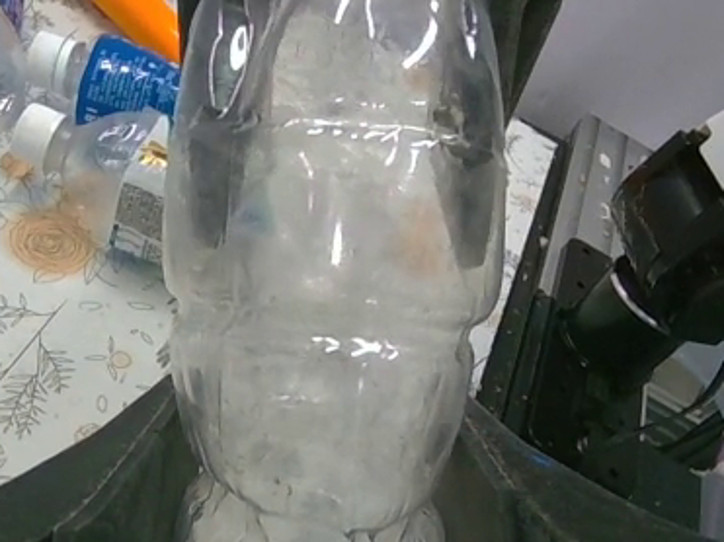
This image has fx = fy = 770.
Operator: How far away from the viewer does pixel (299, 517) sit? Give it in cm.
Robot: 10.1
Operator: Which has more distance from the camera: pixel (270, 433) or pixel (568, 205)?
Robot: pixel (568, 205)
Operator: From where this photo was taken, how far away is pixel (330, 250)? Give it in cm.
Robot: 9.9
